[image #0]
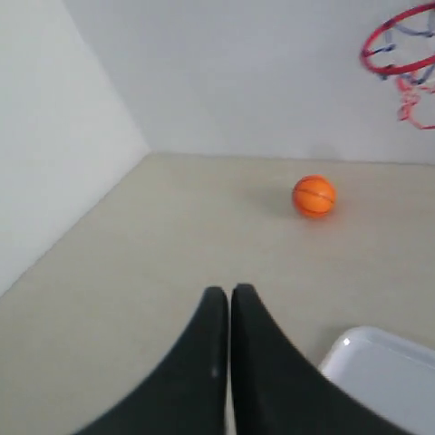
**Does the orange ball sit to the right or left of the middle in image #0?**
right

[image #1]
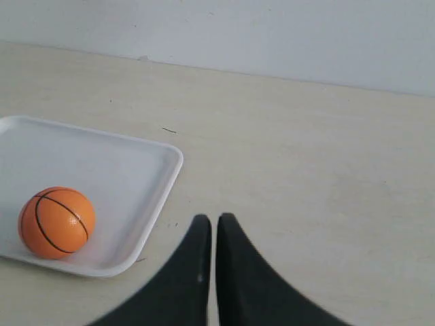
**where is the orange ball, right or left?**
left

